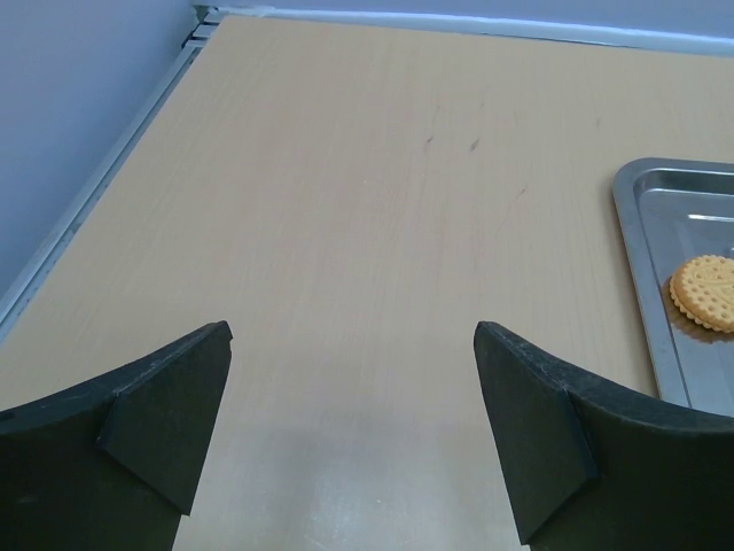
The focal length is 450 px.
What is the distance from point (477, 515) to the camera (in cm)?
19.7

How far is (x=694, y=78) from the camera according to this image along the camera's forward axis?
1.240 ft

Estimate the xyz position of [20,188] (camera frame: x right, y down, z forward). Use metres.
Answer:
(-0.237, -0.063, 0.300)

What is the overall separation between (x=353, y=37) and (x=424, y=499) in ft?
1.30

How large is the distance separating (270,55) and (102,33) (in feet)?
0.44

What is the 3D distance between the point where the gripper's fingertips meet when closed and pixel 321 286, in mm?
119

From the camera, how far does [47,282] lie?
270 mm

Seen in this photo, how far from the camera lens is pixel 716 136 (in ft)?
1.11

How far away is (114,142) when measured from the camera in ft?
1.24

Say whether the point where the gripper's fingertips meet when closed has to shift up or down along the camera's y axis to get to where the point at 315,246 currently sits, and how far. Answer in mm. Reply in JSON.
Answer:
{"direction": "up", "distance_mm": 39}

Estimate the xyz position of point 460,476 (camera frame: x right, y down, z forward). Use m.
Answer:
(0.042, 0.090, 0.206)

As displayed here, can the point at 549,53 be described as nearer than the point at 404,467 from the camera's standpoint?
No

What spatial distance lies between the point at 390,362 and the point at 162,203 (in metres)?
0.19

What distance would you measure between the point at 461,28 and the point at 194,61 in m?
0.26

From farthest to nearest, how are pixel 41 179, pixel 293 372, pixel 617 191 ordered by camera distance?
pixel 41 179
pixel 617 191
pixel 293 372

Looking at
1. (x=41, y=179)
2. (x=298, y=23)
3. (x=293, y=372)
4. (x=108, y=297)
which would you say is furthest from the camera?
(x=298, y=23)

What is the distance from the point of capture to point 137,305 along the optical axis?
0.850ft

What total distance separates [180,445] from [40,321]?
0.20 meters

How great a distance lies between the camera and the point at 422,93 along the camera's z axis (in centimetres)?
36.9

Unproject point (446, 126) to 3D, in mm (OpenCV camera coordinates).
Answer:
(59, -119, 345)

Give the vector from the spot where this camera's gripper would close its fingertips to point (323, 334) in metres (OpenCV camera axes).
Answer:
(-0.020, 0.013, 0.098)

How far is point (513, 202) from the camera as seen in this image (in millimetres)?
301

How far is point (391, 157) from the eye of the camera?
0.33m

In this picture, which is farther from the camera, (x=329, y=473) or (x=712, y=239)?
(x=712, y=239)

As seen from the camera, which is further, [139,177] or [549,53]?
[549,53]

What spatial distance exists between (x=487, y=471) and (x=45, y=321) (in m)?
0.25

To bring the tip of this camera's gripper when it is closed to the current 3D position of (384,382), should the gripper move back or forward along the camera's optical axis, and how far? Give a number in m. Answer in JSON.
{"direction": "forward", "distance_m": 0.082}
